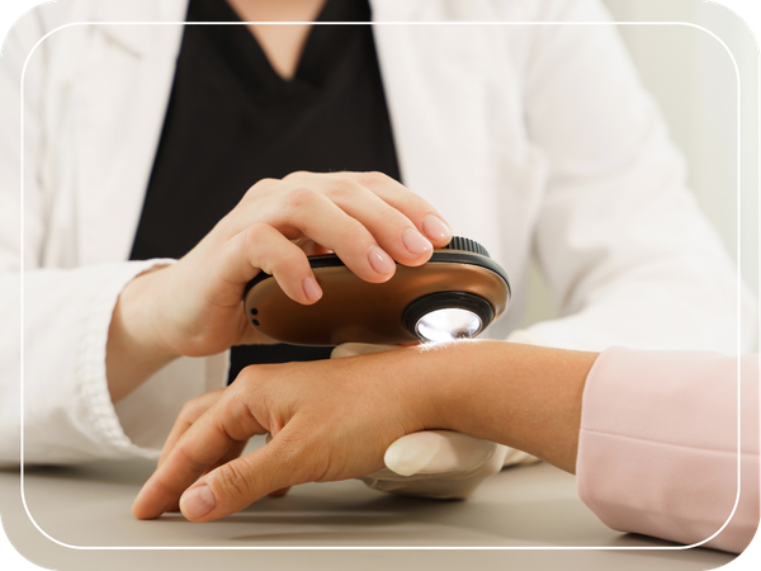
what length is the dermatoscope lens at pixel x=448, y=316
1.5 inches
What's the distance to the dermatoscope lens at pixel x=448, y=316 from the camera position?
13.7 inches
